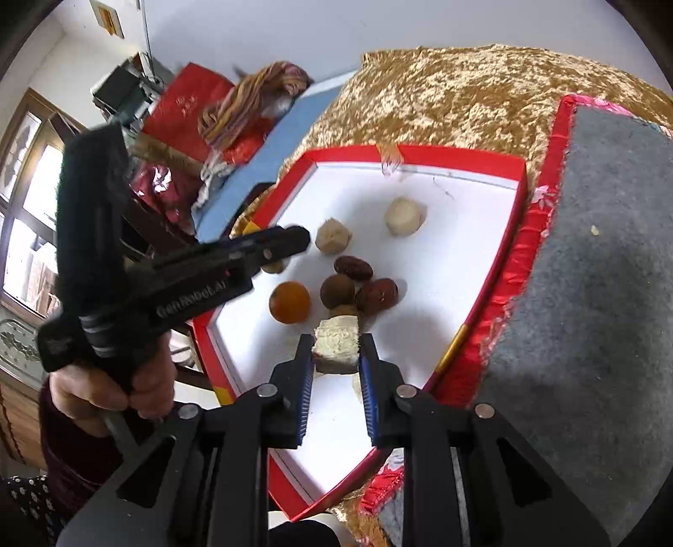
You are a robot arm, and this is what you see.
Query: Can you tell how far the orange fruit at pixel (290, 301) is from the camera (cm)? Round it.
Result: 19 centimetres
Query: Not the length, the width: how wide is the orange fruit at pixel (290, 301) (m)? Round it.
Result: 0.03 metres
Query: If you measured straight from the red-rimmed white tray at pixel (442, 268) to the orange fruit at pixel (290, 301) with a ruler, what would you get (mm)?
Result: 107 millimetres
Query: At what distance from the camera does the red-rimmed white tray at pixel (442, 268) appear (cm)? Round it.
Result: 15 centimetres
